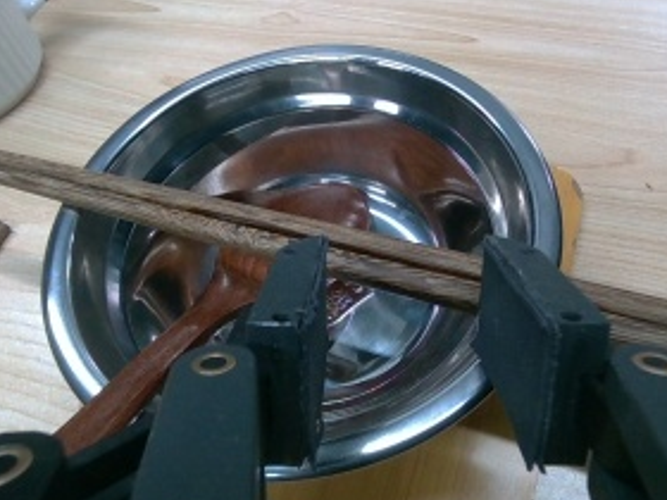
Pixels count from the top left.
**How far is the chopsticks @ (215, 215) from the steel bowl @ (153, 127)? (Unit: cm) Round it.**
About 5 cm

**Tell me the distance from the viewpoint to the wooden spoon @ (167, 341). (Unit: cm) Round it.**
About 10 cm

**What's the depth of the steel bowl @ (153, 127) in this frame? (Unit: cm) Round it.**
About 17 cm

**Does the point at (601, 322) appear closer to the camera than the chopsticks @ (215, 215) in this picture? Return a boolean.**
True

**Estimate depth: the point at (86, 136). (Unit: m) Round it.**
About 0.24 m

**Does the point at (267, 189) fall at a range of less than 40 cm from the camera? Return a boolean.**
True

